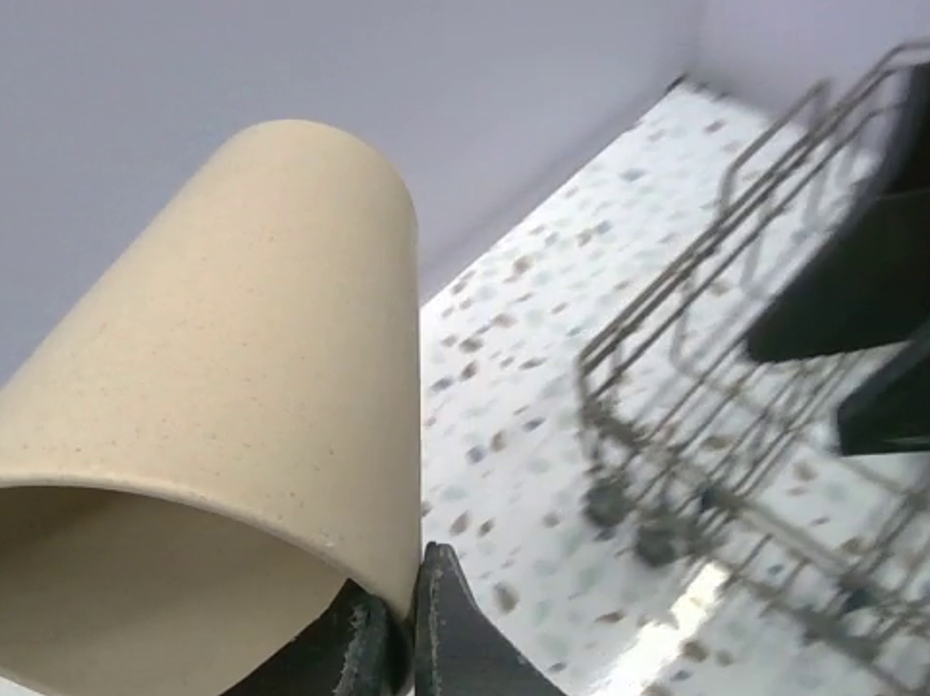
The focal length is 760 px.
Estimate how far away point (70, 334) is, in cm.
12.3
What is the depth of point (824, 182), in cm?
76.5
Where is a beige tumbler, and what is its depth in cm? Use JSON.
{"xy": [170, 490], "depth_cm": 9.6}
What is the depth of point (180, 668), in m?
0.15
